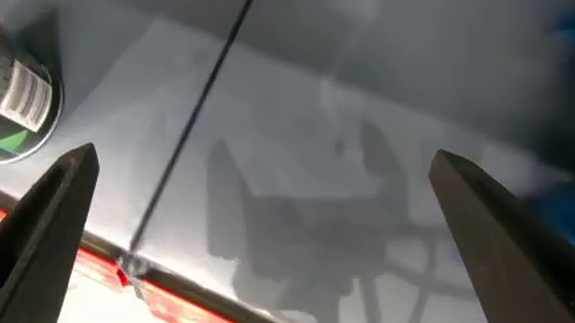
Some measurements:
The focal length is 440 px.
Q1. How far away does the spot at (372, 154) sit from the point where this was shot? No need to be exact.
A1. Roughly 23 cm.

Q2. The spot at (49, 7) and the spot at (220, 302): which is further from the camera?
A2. The spot at (49, 7).

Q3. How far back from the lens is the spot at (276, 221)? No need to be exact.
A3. Roughly 22 cm.

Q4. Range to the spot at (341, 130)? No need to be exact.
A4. Roughly 24 cm.

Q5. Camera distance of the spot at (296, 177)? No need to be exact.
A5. Roughly 23 cm.

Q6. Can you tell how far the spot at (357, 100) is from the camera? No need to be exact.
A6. Roughly 24 cm.

